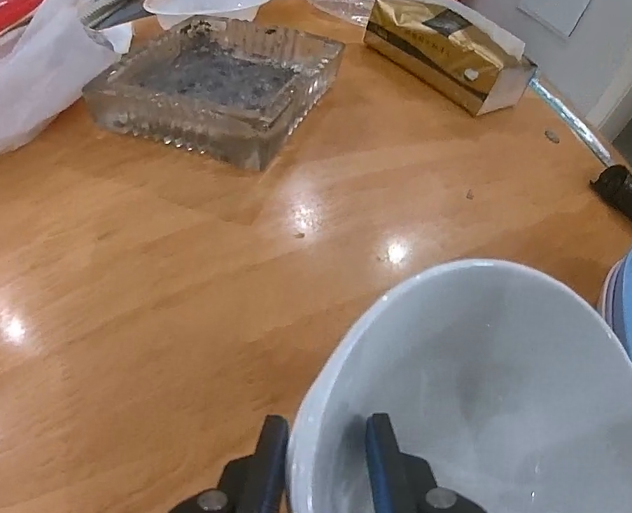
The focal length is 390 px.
Out of the white bowl near [490, 365] and the spot at [505, 39], the one further from the camera is the spot at [505, 39].
Between the round wooden table near [108, 276] and the gold tissue box near [449, 54], the lens is nearest to the round wooden table.
distance from the gold tissue box near [449, 54] to the white bowl near [490, 365] is roughly 12 inches
Of the spot at [177, 245] and the spot at [588, 122], the camera is farther from the spot at [588, 122].
Along the camera's viewing axis, the spot at [480, 378] is 5 inches out.
Of the spot at [273, 294] and the spot at [405, 187], the one nearer the lens is the spot at [273, 294].
Along the camera's viewing axis, the spot at [139, 503] is 5 inches out.
As the crow flies, the spot at [480, 378] to the round wooden table near [108, 276] is 7 inches.
